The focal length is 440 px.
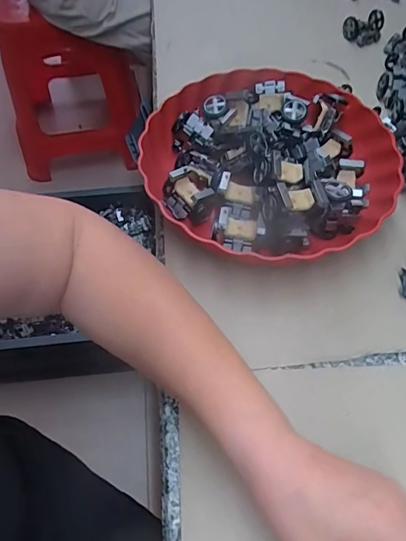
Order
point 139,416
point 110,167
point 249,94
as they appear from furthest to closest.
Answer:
point 110,167 → point 139,416 → point 249,94

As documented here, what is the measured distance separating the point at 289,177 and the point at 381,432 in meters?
0.232

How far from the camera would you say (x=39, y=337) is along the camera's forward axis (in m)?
0.927

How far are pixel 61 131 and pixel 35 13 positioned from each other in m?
0.357

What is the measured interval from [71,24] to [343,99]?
3.526ft

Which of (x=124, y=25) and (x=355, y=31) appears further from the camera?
(x=124, y=25)

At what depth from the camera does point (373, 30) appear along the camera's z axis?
0.596m

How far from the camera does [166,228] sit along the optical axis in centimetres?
42.7

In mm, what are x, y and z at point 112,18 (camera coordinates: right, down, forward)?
(-225, -625, 1082)

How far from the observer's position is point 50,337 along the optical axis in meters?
0.930

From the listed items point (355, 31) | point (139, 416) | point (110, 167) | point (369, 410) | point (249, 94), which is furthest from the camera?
point (110, 167)

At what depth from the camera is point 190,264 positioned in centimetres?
40.9

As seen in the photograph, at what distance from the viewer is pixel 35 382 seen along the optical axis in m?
1.154

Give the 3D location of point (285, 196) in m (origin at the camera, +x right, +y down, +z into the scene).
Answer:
(0.069, -0.062, 0.367)

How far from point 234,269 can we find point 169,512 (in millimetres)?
201

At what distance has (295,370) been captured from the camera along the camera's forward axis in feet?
1.180

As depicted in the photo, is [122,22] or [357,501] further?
[122,22]

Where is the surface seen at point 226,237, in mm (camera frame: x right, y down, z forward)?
(22, -31, 404)

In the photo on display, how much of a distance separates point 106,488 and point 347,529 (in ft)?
1.080

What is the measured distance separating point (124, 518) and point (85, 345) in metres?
0.526

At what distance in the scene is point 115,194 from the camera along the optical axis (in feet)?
3.807

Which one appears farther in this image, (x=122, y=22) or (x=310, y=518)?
(x=122, y=22)

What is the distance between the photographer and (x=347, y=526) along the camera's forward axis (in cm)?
22.2
